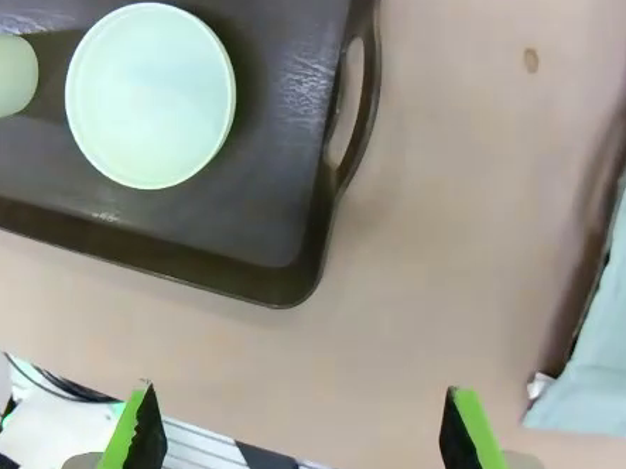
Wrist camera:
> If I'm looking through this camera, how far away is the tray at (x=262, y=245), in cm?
About 36.2 cm.
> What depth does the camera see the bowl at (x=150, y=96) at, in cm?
That's 33.0 cm.
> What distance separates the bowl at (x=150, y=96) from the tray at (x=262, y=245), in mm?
My estimate is 130 mm.
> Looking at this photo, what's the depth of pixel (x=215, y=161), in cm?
Somewhere near 34.9 cm.
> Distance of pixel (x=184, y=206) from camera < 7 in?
No.
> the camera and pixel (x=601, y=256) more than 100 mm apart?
Yes.
